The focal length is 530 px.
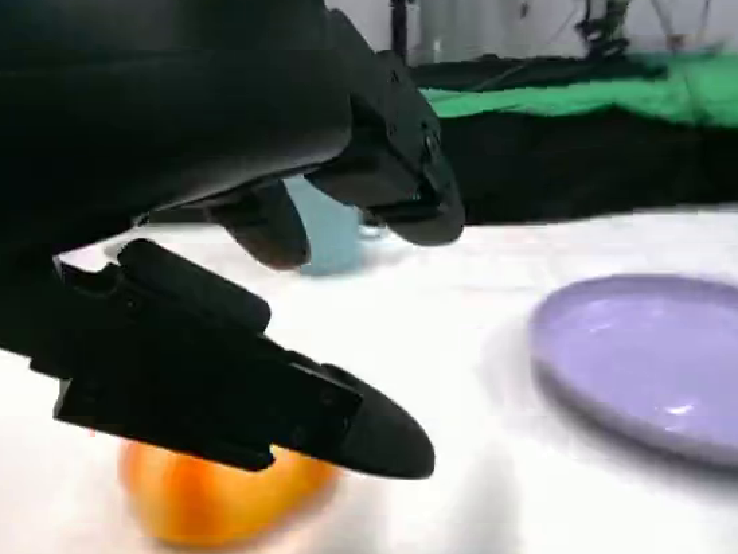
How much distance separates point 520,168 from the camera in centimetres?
83.7

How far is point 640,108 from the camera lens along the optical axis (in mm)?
842

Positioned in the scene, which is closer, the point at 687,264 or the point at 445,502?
the point at 445,502

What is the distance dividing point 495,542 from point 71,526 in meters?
0.20

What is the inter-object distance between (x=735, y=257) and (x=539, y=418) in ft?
1.20

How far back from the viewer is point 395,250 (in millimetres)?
566

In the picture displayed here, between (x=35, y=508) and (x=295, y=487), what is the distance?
0.13 meters

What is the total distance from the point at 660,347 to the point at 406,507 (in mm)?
230

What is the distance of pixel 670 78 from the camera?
1.08 m

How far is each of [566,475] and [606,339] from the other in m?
0.14

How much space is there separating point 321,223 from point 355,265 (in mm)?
60

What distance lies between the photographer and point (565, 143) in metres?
0.85

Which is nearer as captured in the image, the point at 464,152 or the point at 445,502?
the point at 445,502

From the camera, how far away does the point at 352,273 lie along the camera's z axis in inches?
20.27

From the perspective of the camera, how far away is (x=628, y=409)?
314 millimetres

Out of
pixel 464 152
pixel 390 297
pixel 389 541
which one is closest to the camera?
pixel 389 541

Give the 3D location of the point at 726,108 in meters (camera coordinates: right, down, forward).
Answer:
(0.570, -0.270, 0.850)

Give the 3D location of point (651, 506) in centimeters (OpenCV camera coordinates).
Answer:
(13.6, 11.1, 25.3)

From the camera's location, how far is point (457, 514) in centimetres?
25.0

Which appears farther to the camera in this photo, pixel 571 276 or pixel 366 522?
pixel 571 276

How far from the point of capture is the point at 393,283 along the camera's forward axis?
493mm

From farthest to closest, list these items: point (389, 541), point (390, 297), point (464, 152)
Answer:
point (464, 152)
point (390, 297)
point (389, 541)

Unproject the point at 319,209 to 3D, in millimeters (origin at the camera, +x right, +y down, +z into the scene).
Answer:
(-45, -62, 485)
